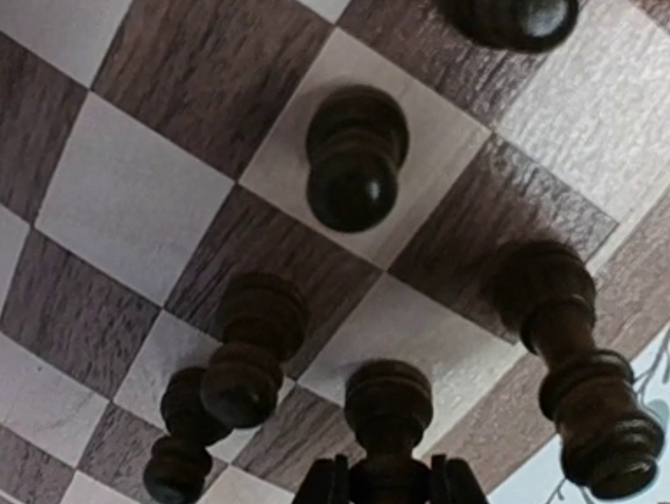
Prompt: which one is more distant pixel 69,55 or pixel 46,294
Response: Looks like pixel 46,294.

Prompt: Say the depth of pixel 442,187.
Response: That's 9.6 centimetres.

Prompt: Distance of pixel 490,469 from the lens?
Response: Roughly 12.6 centimetres from the viewpoint.

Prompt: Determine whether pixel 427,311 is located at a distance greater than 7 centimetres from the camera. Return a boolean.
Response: True

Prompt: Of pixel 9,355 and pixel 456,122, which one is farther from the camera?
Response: Pixel 9,355 is further.

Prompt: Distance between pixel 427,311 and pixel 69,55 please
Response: Approximately 7.7 centimetres.

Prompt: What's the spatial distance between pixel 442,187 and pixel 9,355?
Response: Roughly 10.1 centimetres in a straight line.

